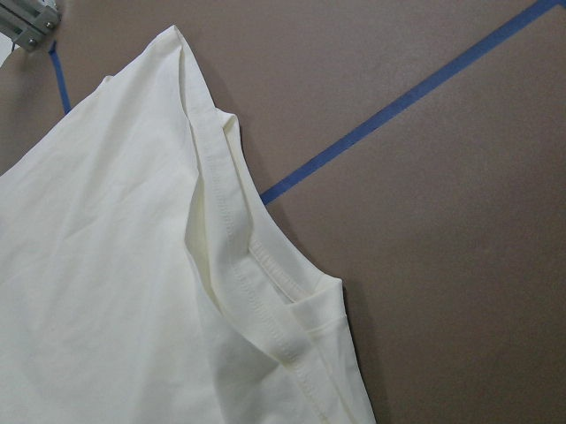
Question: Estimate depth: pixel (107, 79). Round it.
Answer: 0.44 metres.

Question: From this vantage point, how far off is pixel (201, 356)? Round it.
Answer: 0.29 metres.

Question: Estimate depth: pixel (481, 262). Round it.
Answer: 0.24 metres.

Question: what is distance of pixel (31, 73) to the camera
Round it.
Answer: 0.52 metres.

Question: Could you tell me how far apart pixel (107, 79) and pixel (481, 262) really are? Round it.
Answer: 0.40 metres.

